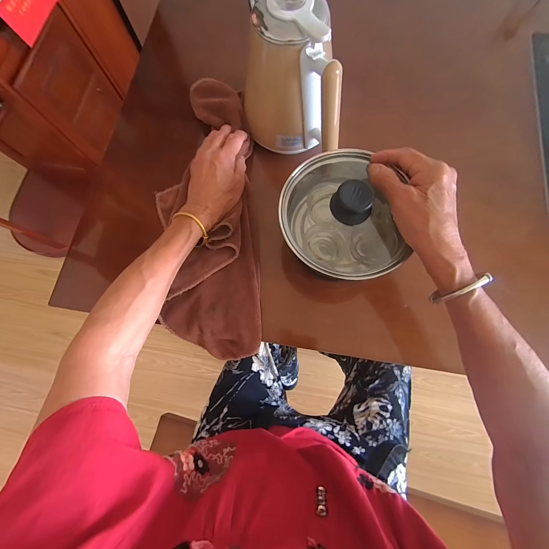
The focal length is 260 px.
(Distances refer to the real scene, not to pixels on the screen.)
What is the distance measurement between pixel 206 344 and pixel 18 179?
4.865 ft

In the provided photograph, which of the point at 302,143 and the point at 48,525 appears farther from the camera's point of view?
the point at 302,143

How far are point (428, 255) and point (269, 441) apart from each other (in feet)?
0.990

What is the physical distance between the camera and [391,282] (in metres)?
0.426

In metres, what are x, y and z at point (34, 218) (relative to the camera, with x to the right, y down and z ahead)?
(-1.122, -0.263, 1.212)

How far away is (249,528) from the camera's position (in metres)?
0.221

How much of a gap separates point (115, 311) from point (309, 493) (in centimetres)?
28.7

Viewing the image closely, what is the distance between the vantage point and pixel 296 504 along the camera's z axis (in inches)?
10.43

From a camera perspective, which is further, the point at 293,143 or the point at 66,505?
the point at 293,143

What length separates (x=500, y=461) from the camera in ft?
0.809

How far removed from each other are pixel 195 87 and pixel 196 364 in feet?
2.945

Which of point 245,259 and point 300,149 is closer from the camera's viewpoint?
point 245,259

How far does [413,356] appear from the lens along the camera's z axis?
40.1 cm

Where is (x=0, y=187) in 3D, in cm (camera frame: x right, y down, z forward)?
(-122.1, -38.8, 115.8)

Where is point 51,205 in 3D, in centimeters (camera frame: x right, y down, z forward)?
(-105.3, -32.7, 122.4)

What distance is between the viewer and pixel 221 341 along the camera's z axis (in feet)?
1.181

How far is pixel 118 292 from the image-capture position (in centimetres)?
28.2

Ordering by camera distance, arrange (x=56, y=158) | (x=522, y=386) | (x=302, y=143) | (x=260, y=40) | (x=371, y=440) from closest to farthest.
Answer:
(x=522, y=386), (x=260, y=40), (x=302, y=143), (x=371, y=440), (x=56, y=158)

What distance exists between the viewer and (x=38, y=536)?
0.498ft

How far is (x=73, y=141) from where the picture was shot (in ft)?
3.360

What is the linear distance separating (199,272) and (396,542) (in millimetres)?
353

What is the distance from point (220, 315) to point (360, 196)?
22.6cm

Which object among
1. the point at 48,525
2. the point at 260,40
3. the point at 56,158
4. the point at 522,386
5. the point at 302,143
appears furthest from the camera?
the point at 56,158
